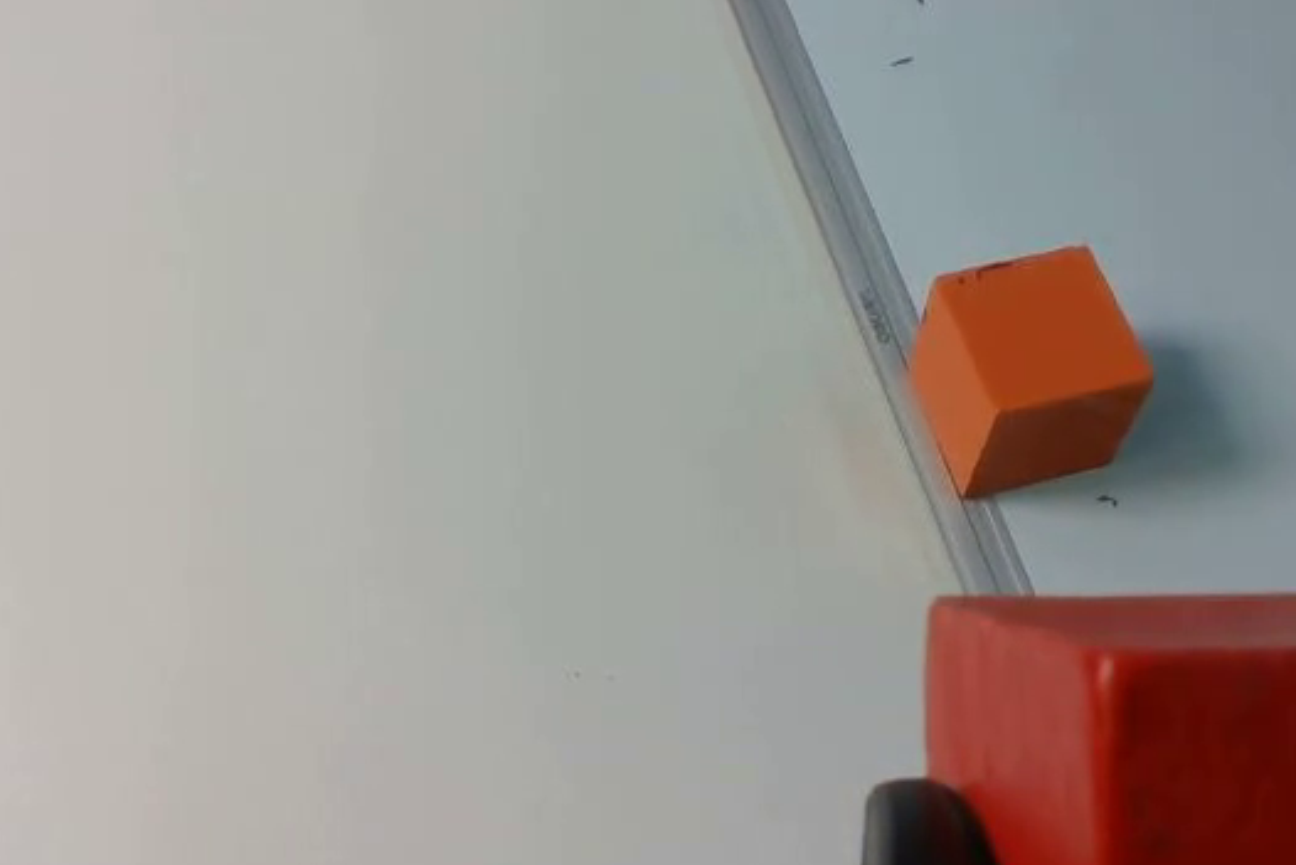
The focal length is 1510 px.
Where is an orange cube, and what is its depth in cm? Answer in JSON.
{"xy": [1028, 361], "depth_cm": 42.3}
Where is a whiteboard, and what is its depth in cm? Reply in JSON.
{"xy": [1208, 60], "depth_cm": 56.3}
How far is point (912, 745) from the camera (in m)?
0.42
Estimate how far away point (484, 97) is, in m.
0.54
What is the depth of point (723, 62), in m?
0.56
